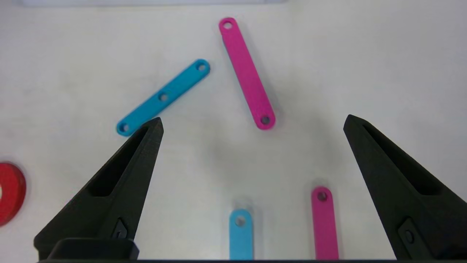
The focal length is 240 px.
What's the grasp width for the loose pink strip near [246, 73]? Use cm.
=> 2.1
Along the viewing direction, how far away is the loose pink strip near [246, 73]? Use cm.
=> 23.7
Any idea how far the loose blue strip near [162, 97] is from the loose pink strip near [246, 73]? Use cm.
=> 9.1
